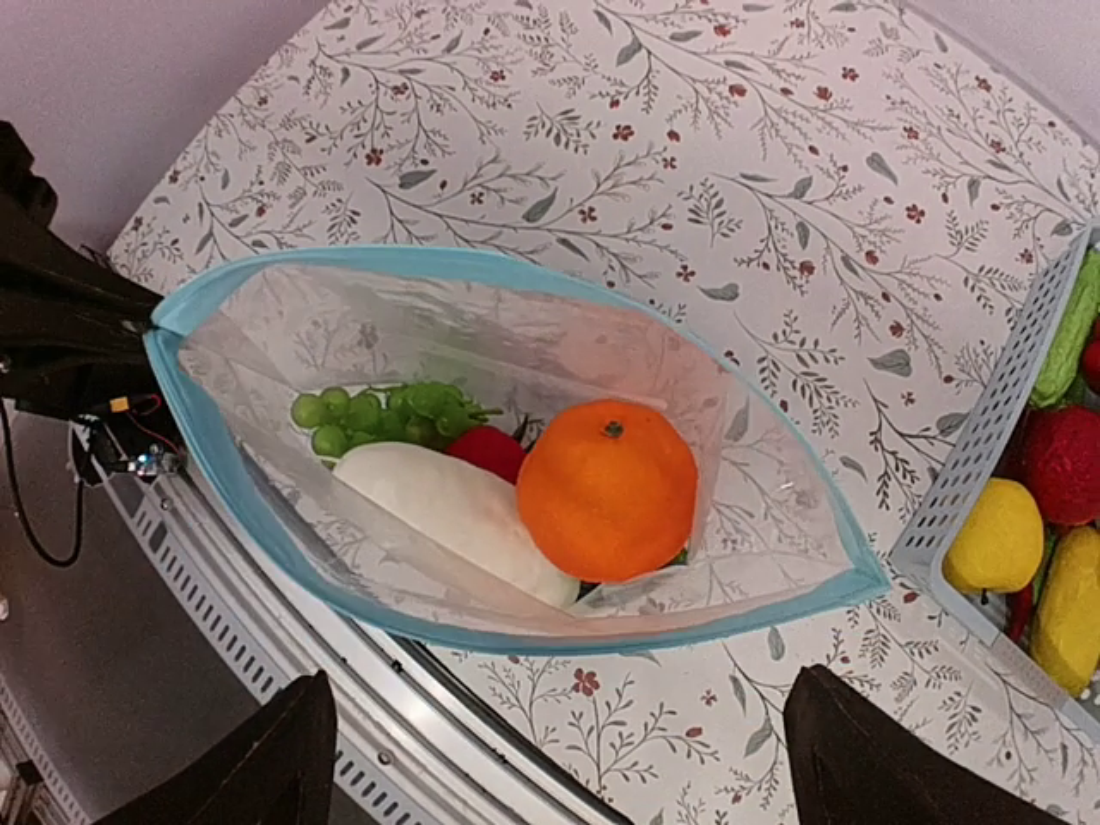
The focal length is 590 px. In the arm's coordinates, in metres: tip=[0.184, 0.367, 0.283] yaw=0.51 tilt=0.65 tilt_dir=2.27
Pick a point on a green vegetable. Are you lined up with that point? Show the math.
Green vegetable: pixel (1059, 368)
Going straight down, the gripper lands at: (621, 575)
Gap right in the image ≈ 0.297 m
Gap up in the image ≈ 0.105 m
Image right, in the arm's axes = (cos(yaw), sin(yaw)) = (cos(0.51), sin(0.51)) = (0.873, 0.488)
Image up, in the arm's axes = (-sin(yaw), cos(yaw)) = (-0.488, 0.873)
Move = gap right × image right + gap up × image up = 0.297 × (0.873, 0.488) + 0.105 × (-0.488, 0.873) = (0.208, 0.237) m
New position = tip + move = (0.184, 0.367) + (0.208, 0.237) = (0.392, 0.604) m
Length of the move = √(0.208² + 0.237²) = 0.315 m
Lined up (within 0.02 m)? 0.315 ≥ 0.02, so no
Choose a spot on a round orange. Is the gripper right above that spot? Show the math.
Round orange: pixel (609, 480)
Going straight down, the gripper lands at: (621, 575)
Gap right in the image ≈ 0.003 m
Gap up in the image ≈ 0.049 m
Image right, in the arm's axes = (cos(yaw), sin(yaw)) = (cos(0.51), sin(0.51)) = (0.873, 0.488)
Image up, in the arm's axes = (-sin(yaw), cos(yaw)) = (-0.488, 0.873)
Move = gap right × image right + gap up × image up = 0.003 × (0.873, 0.488) + 0.049 × (-0.488, 0.873) = (-0.021, 0.044) m
New position = tip + move = (0.184, 0.367) + (-0.021, 0.044) = (0.163, 0.411) m
Length of the move = √((-0.021)² + 0.044²) = 0.049 m
Lined up (within 0.02 m)? 0.049 ≥ 0.02, so no
